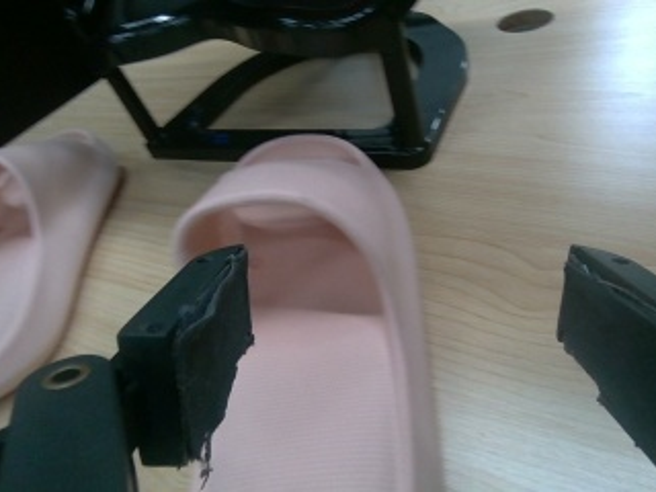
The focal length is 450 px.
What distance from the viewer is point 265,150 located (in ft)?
0.934

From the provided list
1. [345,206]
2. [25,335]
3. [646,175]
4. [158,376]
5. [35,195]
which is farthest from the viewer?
[35,195]

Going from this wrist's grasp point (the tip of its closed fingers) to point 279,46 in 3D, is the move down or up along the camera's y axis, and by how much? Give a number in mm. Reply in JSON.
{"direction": "up", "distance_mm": 122}

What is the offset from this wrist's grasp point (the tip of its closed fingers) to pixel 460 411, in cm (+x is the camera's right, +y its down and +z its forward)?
(3.5, 6.0, 6.5)

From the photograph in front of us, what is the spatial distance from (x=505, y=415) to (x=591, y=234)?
0.105 m

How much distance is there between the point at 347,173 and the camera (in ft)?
0.721

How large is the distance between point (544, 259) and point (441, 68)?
204 mm

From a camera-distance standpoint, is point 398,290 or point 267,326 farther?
point 267,326

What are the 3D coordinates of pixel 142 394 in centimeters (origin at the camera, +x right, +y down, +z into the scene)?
(-2.7, 2.2, 6.9)

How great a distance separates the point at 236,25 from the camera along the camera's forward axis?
10.67 inches

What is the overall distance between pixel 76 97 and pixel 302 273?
539 millimetres

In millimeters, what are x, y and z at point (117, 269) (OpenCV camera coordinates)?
(-142, 16, 315)

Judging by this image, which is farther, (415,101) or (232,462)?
(415,101)

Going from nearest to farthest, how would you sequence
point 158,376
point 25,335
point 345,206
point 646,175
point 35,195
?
point 158,376 < point 345,206 < point 646,175 < point 25,335 < point 35,195

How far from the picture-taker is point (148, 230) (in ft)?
1.105

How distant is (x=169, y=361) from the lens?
67mm

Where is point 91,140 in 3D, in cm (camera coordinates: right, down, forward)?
(-20.6, -9.3, 40.8)

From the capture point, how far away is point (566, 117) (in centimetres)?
28.1

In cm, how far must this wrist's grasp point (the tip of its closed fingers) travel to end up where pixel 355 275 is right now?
11.6

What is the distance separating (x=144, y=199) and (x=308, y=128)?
14.4 centimetres

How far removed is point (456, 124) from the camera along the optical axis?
312 mm

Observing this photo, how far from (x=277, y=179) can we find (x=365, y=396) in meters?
0.103

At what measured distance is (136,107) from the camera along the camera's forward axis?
15.50 inches

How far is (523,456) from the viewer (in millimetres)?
157

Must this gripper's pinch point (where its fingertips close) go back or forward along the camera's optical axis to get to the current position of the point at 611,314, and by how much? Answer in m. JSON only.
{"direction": "back", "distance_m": 0.039}

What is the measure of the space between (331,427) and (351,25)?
199 millimetres

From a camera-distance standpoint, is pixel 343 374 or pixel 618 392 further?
pixel 343 374
